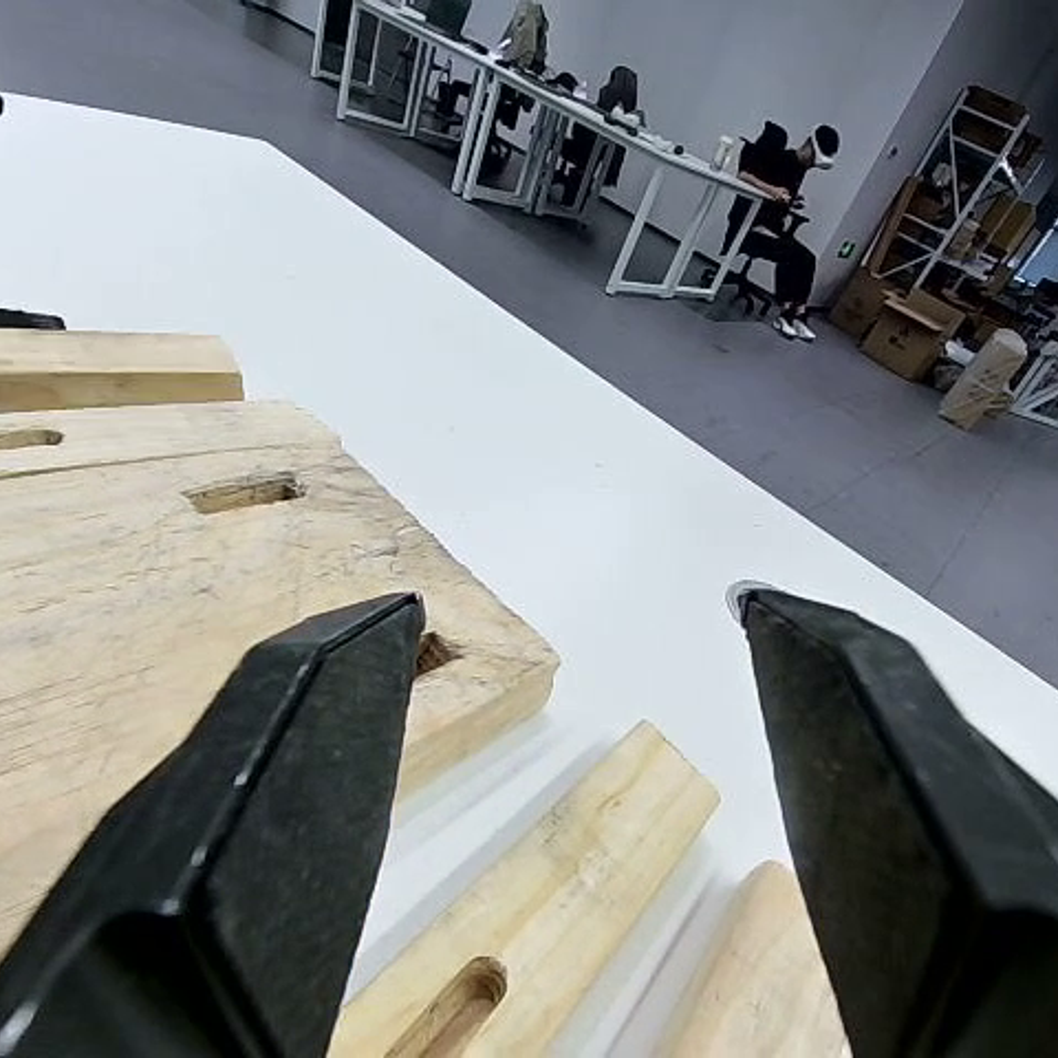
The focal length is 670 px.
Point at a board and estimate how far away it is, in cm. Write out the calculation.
Pixel: (490, 981)
Edge pixels: (479, 877), (586, 989)
Size in the image = √((586 - 479)² + (989 - 877)²) = 155 px
Real size ≈ 3.4 cm
Depth = focal length × real size / size in the image = 670 × 3.4 / 155 = 14.7 cm
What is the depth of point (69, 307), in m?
0.324
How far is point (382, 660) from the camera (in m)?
0.086
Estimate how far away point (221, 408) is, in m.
0.265
